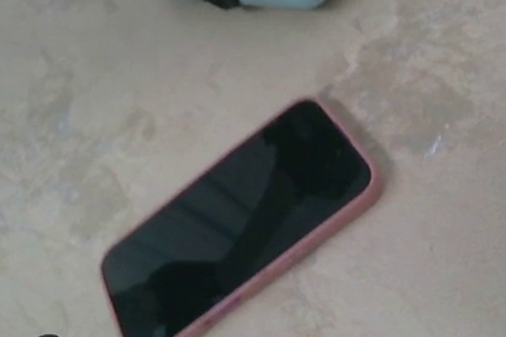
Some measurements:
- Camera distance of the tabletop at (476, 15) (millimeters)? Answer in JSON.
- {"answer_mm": 276}
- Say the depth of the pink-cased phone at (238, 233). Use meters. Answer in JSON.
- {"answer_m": 0.261}
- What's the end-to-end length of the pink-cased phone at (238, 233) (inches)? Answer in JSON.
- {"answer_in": 6.0}
